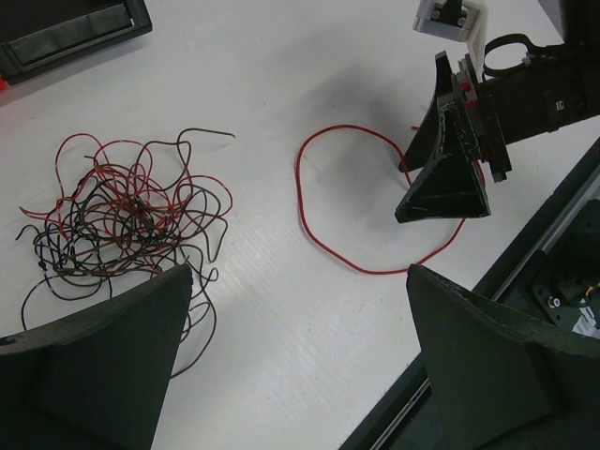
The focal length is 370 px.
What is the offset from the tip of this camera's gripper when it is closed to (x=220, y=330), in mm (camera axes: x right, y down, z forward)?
(-67, 68, 172)

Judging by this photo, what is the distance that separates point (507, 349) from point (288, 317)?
278 millimetres

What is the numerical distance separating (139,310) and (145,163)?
0.824 feet

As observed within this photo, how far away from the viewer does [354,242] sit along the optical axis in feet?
1.25

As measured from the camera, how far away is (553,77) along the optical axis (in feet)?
0.85

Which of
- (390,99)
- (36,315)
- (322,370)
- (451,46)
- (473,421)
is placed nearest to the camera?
(473,421)

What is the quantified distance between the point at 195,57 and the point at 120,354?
0.33 m

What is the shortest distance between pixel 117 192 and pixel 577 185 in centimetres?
58.7

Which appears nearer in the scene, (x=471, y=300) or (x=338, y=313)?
(x=471, y=300)

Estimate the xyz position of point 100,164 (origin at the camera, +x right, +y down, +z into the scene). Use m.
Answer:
(-0.168, -0.057, 0.310)

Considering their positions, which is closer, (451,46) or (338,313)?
(338,313)

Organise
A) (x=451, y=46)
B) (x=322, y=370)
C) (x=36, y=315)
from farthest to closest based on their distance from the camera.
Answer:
(x=451, y=46) → (x=322, y=370) → (x=36, y=315)

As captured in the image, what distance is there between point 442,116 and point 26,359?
0.908ft

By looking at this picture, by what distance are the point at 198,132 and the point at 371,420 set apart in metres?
0.32

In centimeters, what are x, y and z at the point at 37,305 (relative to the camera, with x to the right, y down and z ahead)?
(-20.0, 5.5, 28.0)

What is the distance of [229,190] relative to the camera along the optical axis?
34.3cm

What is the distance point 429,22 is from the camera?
10.27 inches

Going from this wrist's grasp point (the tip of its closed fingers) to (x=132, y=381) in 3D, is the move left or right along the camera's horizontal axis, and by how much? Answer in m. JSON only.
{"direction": "left", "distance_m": 0.043}

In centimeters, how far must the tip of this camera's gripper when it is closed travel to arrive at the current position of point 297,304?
20.5

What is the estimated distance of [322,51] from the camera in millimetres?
406

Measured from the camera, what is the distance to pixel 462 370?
99 mm

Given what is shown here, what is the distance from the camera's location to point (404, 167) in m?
0.41

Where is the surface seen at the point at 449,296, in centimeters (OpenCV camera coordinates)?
(4.4, 1.9, 10.7)

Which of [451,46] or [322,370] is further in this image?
[451,46]

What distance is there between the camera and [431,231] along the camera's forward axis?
416 millimetres

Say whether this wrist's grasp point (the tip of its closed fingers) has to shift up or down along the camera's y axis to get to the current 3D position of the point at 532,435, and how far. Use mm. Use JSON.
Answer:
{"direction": "down", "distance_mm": 23}

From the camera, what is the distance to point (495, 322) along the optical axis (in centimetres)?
8.6
